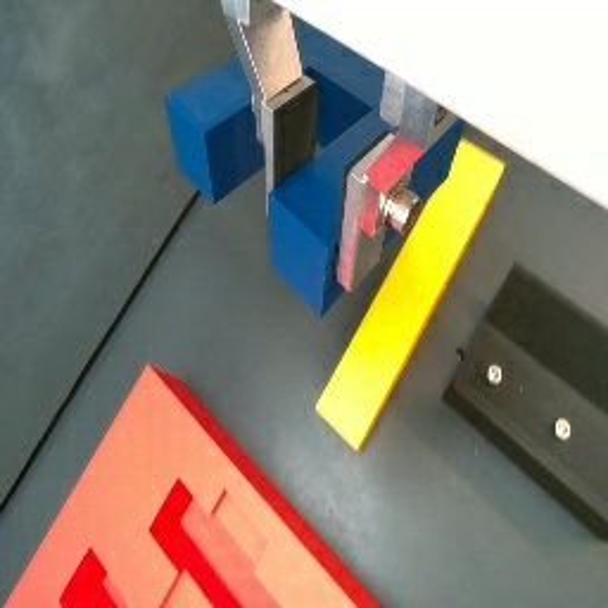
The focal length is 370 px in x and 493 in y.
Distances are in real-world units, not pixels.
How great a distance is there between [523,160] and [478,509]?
22.3 centimetres

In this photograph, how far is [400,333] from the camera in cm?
27.0

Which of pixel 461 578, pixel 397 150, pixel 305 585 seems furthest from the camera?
pixel 461 578

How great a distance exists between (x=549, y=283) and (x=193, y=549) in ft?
1.053

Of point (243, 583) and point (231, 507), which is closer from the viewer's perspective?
point (231, 507)

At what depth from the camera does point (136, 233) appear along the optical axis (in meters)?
0.356

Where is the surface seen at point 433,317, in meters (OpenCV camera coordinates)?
(0.112, 0.006, 0.305)

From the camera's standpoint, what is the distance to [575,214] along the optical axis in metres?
0.300

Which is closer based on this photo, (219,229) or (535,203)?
(535,203)

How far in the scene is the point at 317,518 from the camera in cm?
28.8

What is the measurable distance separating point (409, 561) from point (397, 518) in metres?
0.023

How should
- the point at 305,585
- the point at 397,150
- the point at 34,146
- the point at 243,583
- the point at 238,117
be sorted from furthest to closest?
the point at 34,146
the point at 243,583
the point at 305,585
the point at 238,117
the point at 397,150

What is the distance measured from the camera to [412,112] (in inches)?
4.18

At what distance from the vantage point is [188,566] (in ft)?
0.869

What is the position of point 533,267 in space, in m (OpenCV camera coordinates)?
(0.191, -0.024, 0.298)

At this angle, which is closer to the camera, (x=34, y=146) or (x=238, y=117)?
(x=238, y=117)

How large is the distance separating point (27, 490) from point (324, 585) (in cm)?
29.3

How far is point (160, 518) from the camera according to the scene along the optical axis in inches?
10.47

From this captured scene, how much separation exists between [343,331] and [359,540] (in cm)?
12.3

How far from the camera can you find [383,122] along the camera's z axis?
0.595 ft

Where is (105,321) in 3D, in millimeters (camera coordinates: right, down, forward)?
(-183, 11, 355)

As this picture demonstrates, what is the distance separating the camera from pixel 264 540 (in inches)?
9.77

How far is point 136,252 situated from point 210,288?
77 mm
